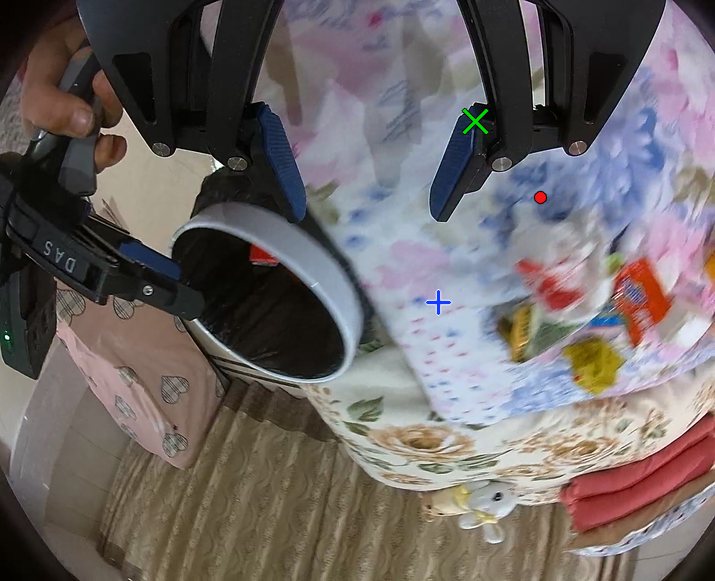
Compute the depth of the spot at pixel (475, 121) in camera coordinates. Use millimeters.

In this image, the depth of the spot at pixel (475, 121) is roughly 63 millimetres.

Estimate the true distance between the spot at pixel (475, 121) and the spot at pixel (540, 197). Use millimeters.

The spot at pixel (475, 121) and the spot at pixel (540, 197) are 107 millimetres apart.

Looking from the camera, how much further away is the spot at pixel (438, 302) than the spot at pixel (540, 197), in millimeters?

The camera's distance to the spot at pixel (438, 302) is greater than its distance to the spot at pixel (540, 197) by 70 millimetres.

